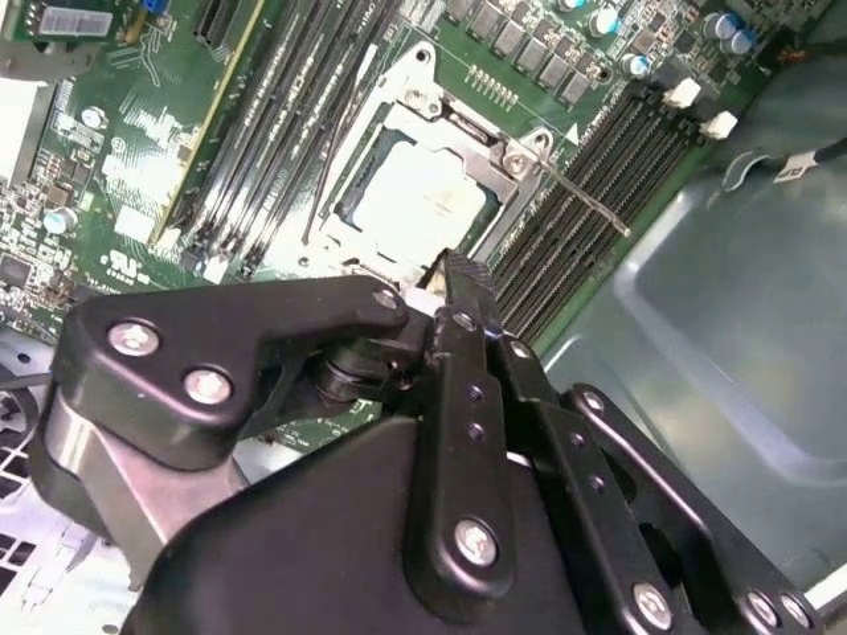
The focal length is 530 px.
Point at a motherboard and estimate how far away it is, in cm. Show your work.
Pixel: (236, 139)
Opposite edges: (29, 175), (691, 175)
Size in pixels = 691 - 29 = 662 px
Actual size ~ 26.7 cm
Distance from the camera = focal length * actual size / size in pixels = 530 * 26.7 / 662 = 21.4 cm
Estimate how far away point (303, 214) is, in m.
0.215
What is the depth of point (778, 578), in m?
0.093
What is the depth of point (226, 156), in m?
0.201
